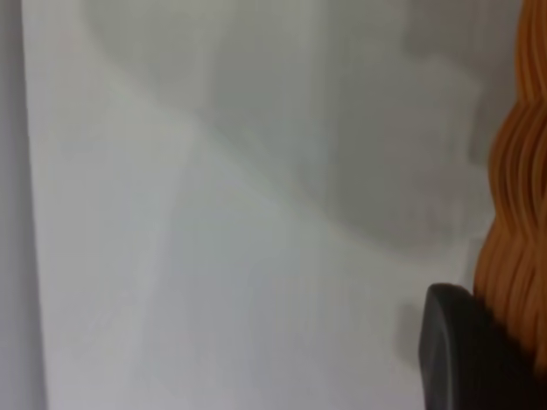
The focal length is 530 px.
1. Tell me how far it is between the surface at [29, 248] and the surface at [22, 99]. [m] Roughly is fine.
Approx. 0.08 metres.
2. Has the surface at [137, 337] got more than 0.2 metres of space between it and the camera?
Yes.
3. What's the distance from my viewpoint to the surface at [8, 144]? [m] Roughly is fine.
Approx. 0.30 metres.
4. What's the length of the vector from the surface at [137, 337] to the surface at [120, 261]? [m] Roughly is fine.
Approx. 0.04 metres.
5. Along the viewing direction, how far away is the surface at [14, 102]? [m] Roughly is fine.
Approx. 0.30 metres.
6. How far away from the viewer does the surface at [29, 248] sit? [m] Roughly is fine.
Approx. 0.31 metres.
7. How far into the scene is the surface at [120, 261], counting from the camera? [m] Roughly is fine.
Approx. 0.28 metres.
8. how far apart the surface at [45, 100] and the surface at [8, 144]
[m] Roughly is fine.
Approx. 0.03 metres.
